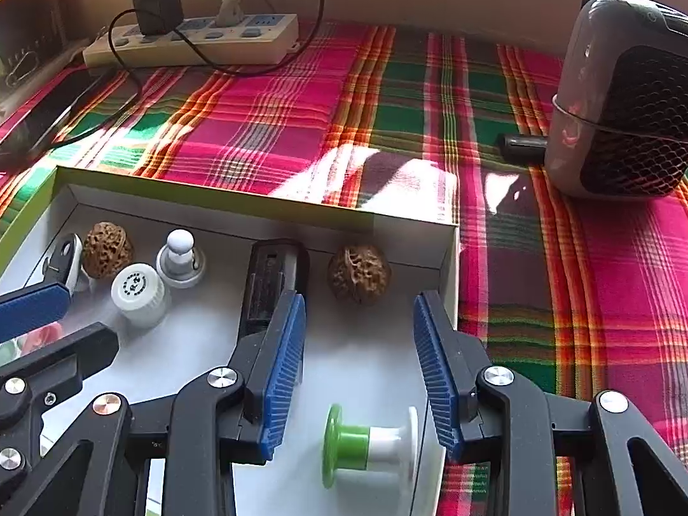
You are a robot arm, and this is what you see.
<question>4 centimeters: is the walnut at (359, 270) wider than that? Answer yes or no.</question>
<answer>no</answer>
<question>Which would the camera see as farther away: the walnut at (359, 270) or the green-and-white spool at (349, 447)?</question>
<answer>walnut</answer>
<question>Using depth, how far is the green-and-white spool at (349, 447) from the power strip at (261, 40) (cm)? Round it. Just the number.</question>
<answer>33</answer>
